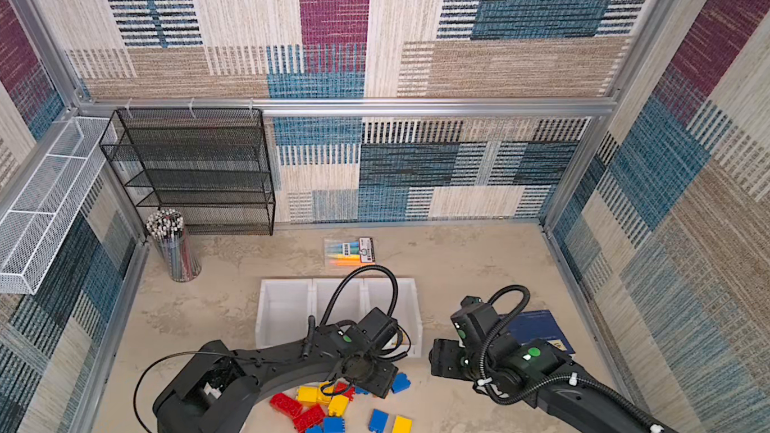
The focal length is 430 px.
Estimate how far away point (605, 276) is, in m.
1.029
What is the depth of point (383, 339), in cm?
73.3
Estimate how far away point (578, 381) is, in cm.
52.9
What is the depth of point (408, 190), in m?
1.185
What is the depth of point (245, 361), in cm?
52.4
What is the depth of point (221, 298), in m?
1.076
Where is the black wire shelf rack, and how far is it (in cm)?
(209, 168), 111.2 cm
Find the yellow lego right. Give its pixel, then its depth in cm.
(402, 427), 84.3 cm
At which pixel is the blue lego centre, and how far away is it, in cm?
(333, 427), 85.1 cm
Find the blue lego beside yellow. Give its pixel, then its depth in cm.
(378, 420), 87.2 cm
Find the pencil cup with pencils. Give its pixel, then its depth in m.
(167, 224), 0.976 m
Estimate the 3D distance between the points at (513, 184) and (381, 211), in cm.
36.6
